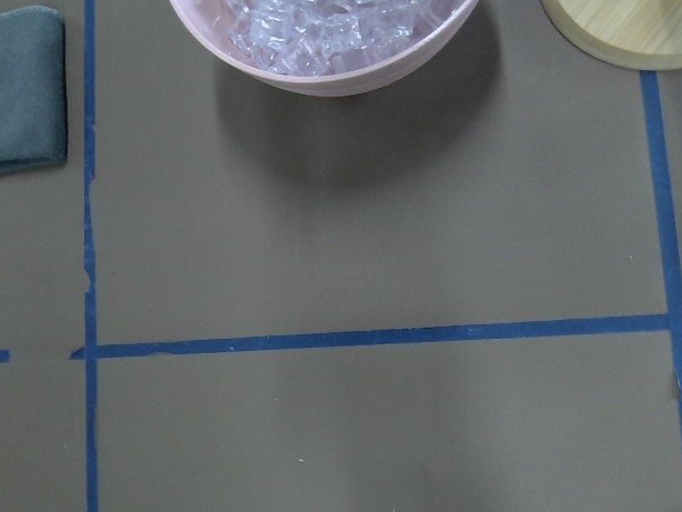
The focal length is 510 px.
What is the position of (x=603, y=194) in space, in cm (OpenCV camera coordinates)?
(16.7, -3.9, 32.5)

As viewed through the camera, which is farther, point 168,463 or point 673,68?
point 168,463

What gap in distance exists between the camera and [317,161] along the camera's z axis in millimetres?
363

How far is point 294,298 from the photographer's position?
0.36 metres

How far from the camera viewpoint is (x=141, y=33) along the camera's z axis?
1.312 feet

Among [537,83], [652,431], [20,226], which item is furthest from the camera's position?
[20,226]

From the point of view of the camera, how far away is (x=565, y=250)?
32.7cm

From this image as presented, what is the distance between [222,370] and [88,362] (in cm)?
10.8

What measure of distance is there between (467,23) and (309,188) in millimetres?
156

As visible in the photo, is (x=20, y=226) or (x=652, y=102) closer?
(x=652, y=102)

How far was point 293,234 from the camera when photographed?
1.189 feet

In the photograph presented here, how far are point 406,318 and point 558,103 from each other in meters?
0.17

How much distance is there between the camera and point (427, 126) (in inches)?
13.79

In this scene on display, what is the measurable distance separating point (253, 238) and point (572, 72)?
242 mm

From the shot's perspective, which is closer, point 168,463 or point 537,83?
point 537,83

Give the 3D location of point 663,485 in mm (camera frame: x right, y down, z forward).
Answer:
(193, 138, 305)

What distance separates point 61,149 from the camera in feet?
1.31

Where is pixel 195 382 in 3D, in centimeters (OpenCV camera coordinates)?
(-10.4, 9.1, 36.8)

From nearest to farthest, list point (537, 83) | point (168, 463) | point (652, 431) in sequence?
point (652, 431) → point (537, 83) → point (168, 463)

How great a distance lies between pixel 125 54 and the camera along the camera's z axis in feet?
1.32

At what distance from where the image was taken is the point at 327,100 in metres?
0.37

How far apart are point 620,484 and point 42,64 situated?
19.78 inches

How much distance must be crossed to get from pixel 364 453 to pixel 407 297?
0.11 metres
